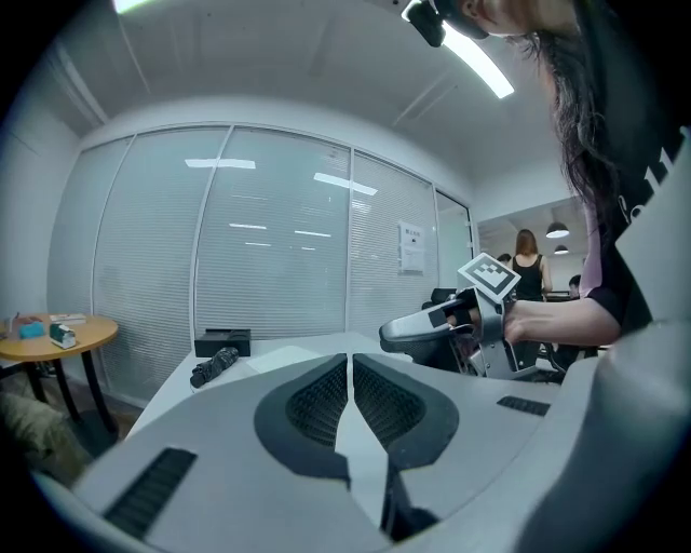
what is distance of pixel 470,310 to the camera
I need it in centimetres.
~15.1 cm
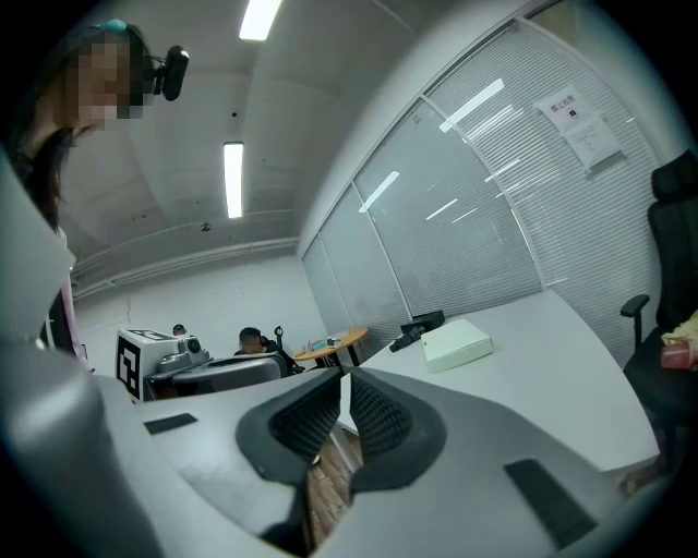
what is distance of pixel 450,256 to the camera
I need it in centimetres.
~102.3 cm
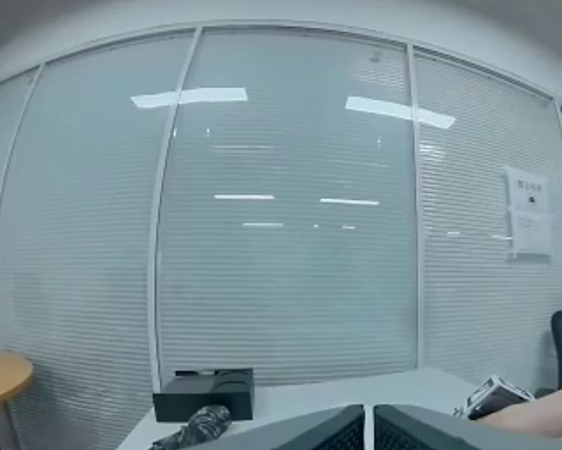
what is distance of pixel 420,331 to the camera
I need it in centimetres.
~86.1 cm
